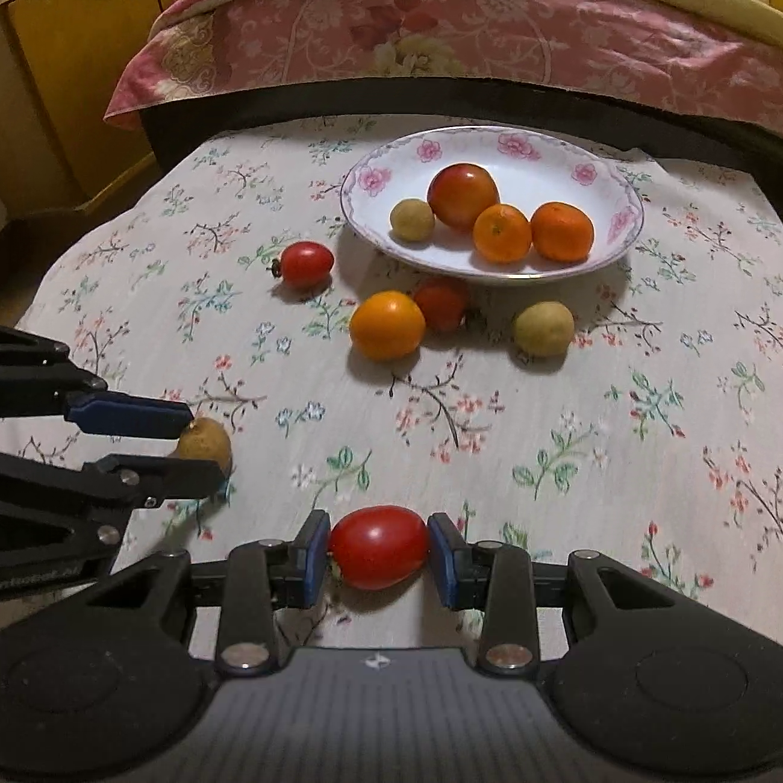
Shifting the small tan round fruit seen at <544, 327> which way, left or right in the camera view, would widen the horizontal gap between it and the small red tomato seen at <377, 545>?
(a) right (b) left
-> (a) right
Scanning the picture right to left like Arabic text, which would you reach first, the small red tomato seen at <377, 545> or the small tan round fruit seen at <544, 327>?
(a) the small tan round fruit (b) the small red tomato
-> (a) the small tan round fruit
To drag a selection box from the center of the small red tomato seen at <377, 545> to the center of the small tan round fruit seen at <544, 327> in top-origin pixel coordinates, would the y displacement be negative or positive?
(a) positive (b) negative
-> (b) negative
